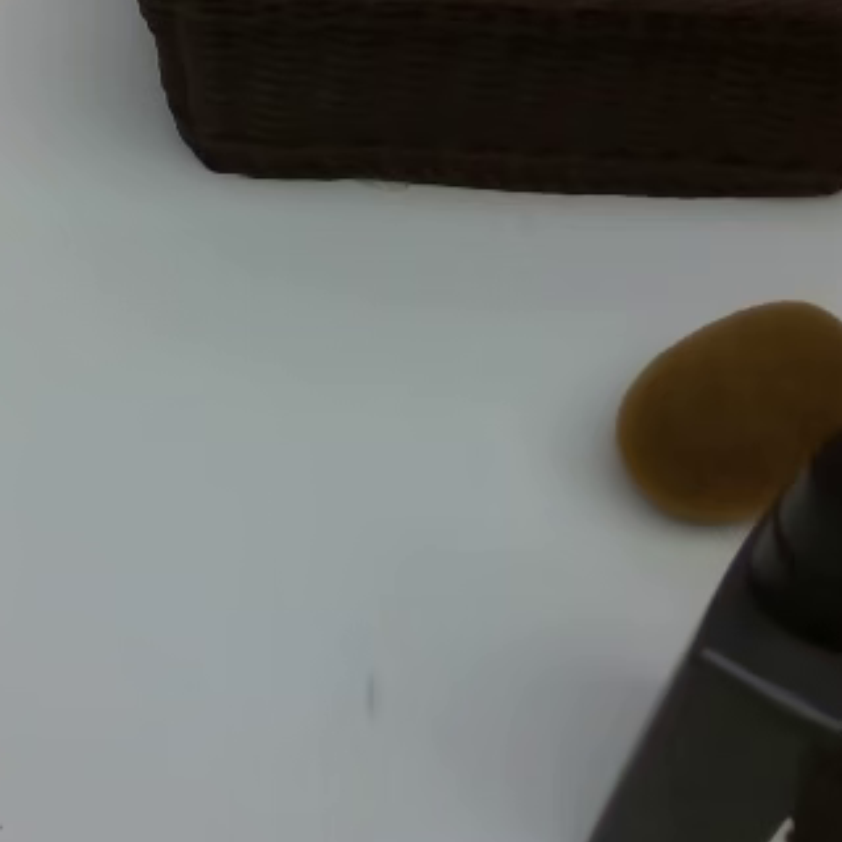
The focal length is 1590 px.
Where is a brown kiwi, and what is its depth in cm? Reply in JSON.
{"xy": [745, 414], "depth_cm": 48.2}
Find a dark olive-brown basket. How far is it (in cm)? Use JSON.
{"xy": [522, 85], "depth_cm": 56.3}
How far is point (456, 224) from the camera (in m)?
0.61
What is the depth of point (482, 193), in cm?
61.8
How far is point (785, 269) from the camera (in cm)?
59.9
